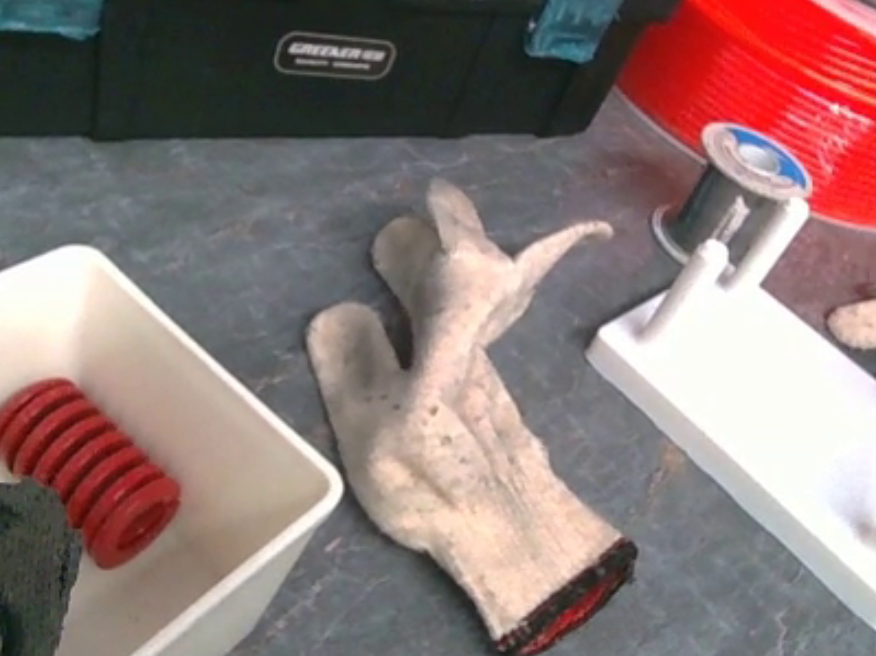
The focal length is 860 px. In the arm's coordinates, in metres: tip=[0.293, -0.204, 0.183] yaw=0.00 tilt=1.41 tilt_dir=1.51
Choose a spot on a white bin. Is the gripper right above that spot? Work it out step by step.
White bin: pixel (207, 606)
Going straight down, the gripper lands: below the image
Error right in the image ≈ -0.034 m
Error up in the image ≈ 0.048 m
Image right, in the arm's axes = (cos(yaw), sin(yaw)) = (cos(0.00), sin(0.00)) = (1.000, 0.000)
Image up, in the arm's axes = (-sin(yaw), cos(yaw)) = (0.000, 1.000)
Move = error right * image right + error up * image up = -0.034 * (1.000, 0.000) + 0.048 * (0.000, 1.000) = (-0.034, 0.048) m
New position = tip + move = (0.293, -0.204) + (-0.034, 0.048) = (0.259, -0.156) m
Length of the move = sqrt((-0.034)^2 + 0.048^2) = 0.059 m
Lined up (within 0.02 m)? 0.059 >= 0.02, so no
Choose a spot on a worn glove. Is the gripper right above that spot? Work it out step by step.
Worn glove: pixel (459, 431)
Going straight down, the gripper lands: below the image
Error right in the image ≈ 0.030 m
Error up in the image ≈ 0.149 m
Image right, in the arm's axes = (cos(yaw), sin(yaw)) = (cos(0.00), sin(0.00)) = (1.000, 0.000)
Image up, in the arm's axes = (-sin(yaw), cos(yaw)) = (0.000, 1.000)
Move = error right * image right + error up * image up = 0.030 * (1.000, 0.000) + 0.149 * (0.000, 1.000) = (0.030, 0.149) m
New position = tip + move = (0.293, -0.204) + (0.030, 0.149) = (0.323, -0.055) m
Length of the move = sqrt(0.030^2 + 0.149^2) = 0.152 m
Lined up (within 0.02 m)? 0.152 >= 0.02, so no
